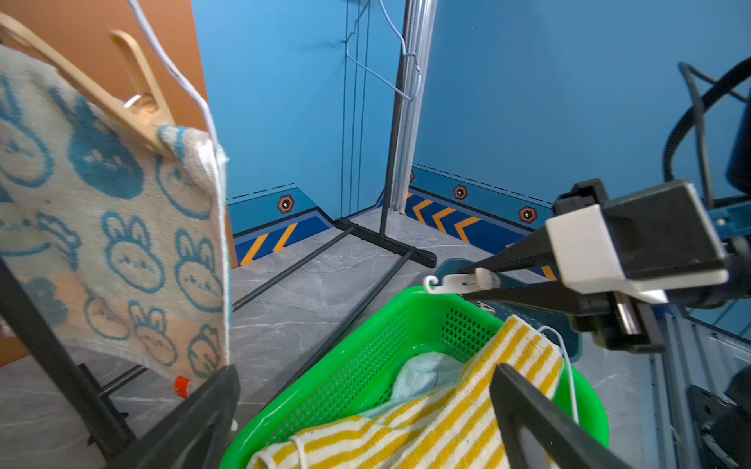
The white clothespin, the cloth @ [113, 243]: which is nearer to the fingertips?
white clothespin
